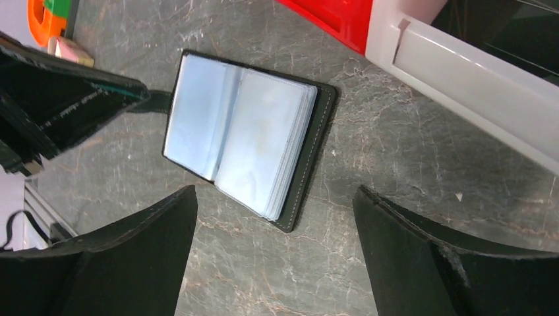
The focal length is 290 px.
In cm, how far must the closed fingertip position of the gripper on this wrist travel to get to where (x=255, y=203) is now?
6.4

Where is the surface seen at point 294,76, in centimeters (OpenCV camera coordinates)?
(1.2, -5.8, 19.7)

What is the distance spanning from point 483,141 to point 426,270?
9.1 cm

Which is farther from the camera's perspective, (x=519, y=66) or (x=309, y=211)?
(x=309, y=211)

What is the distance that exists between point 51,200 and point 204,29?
0.496 meters

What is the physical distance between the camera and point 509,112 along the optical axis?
99 mm

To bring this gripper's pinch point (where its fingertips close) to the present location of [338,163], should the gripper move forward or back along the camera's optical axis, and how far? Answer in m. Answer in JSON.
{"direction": "forward", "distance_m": 0.031}

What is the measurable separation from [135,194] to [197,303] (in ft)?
0.487

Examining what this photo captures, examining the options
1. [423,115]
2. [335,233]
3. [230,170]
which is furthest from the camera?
[230,170]

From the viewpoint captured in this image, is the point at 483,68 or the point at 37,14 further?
the point at 37,14

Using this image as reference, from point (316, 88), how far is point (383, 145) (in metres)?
0.055

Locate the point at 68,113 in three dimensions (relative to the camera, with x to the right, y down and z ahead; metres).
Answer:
(-0.148, -0.032, 0.198)

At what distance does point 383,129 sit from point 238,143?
0.348 feet

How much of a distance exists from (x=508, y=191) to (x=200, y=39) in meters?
0.249

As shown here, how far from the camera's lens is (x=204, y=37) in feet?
0.830

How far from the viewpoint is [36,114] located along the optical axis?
185 mm

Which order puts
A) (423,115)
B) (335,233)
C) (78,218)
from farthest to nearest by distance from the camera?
(78,218)
(335,233)
(423,115)

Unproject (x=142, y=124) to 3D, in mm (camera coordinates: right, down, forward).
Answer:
(-155, -40, 322)

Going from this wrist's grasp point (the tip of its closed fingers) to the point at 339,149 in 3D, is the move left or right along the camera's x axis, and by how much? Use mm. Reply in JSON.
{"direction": "right", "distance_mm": 40}

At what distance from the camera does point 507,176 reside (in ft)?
0.428

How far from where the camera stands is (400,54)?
12.0cm

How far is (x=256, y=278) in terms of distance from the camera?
0.740ft

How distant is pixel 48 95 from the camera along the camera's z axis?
0.186 m

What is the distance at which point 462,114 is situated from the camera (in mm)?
114

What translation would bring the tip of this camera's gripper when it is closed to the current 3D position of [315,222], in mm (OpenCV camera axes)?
(27, 26, 43)

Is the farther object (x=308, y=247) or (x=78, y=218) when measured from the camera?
(x=78, y=218)

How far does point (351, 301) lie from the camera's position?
0.179 meters
